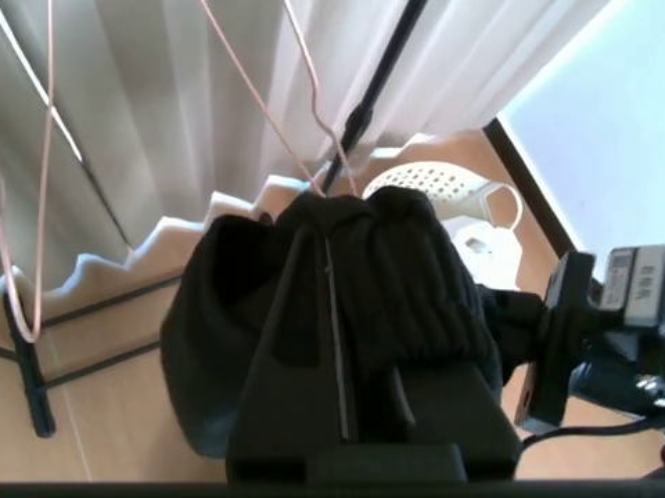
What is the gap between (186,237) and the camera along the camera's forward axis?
4.637 ft

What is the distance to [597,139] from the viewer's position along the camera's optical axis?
1.442 metres

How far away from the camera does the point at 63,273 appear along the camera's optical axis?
1259mm

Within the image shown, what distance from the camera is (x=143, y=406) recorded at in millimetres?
1216

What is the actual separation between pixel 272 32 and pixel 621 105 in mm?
1076

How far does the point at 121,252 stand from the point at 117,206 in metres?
0.232

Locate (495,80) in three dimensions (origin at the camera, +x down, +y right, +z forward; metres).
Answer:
(-0.537, 0.514, 1.469)

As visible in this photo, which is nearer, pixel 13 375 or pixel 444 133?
pixel 13 375

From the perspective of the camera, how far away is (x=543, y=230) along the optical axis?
1.727 m

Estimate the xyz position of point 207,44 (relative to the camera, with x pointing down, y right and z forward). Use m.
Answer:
(-0.368, -0.227, 0.804)

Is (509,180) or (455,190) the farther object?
(509,180)

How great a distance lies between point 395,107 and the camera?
4.371ft

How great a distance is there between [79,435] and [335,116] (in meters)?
1.082

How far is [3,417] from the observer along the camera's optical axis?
112.9cm

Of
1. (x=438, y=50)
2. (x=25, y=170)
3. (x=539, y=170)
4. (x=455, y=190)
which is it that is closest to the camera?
(x=25, y=170)

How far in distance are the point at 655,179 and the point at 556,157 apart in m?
0.336

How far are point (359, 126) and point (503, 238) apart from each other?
667 millimetres

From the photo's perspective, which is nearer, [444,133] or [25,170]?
[25,170]

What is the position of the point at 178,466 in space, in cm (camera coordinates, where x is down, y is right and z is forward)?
(57.8, -41.1, 118.2)

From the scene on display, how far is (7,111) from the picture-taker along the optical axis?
28.08 inches

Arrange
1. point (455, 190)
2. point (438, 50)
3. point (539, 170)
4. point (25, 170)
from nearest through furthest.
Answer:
point (25, 170) < point (438, 50) < point (455, 190) < point (539, 170)

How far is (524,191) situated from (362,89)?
0.911 meters

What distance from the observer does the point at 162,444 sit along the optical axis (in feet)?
3.915
